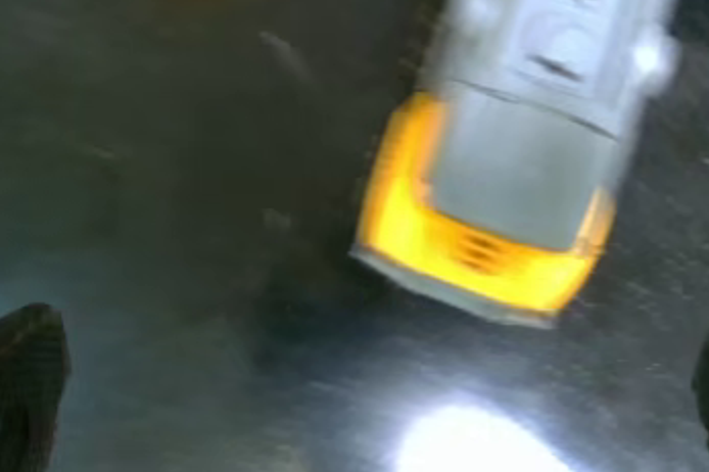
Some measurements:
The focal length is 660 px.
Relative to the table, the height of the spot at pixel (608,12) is 7 centimeters.
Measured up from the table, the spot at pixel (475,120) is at 6 centimeters.
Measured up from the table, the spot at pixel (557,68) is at 7 centimeters.
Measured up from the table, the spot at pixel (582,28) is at 7 centimeters.
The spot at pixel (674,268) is 0 centimeters above the table.
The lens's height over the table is 21 centimeters.
